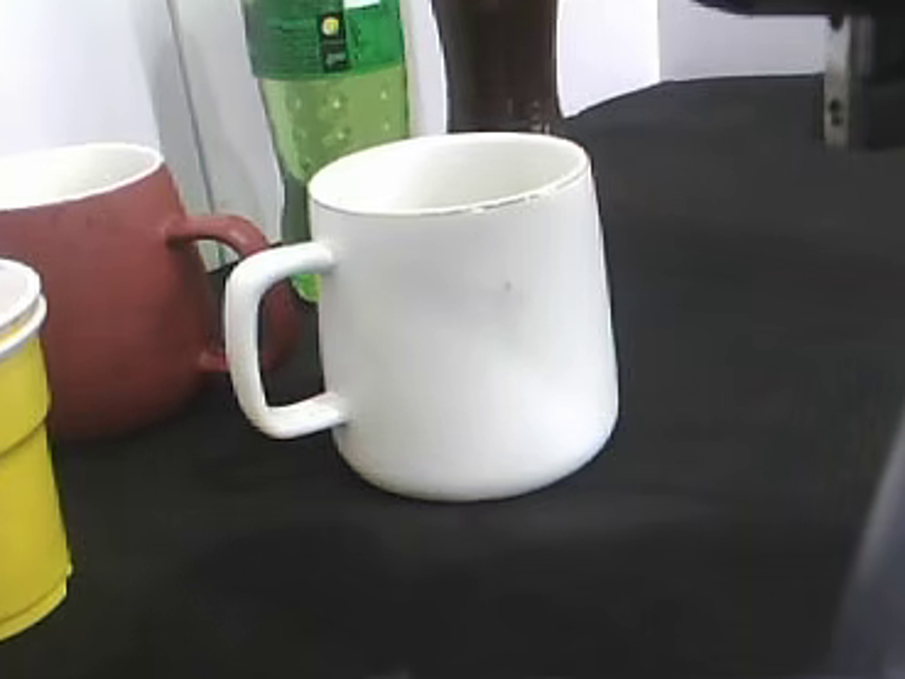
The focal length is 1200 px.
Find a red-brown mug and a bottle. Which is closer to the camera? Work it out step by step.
Red-brown mug: at (91, 214), depth ≈ 37.8 cm
Bottle: at (496, 1), depth ≈ 53.5 cm
Comparison: 37.8 < 53.5
Closer to the camera: red-brown mug
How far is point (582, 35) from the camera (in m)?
0.794
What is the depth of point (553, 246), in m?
0.327
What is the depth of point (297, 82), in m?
0.463
